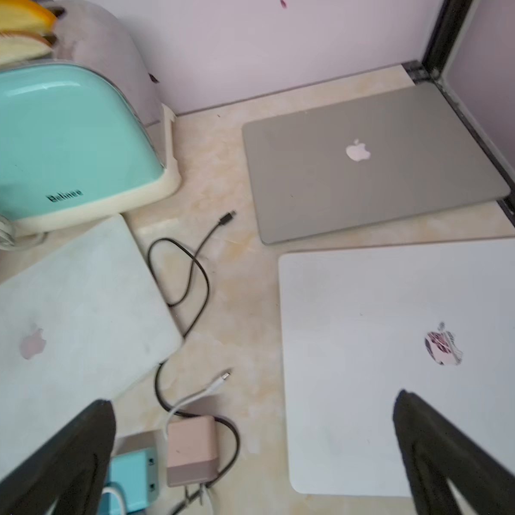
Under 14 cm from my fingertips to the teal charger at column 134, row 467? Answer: No
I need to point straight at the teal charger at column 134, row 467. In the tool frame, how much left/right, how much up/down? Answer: Left by 10.8 cm / down by 19.2 cm
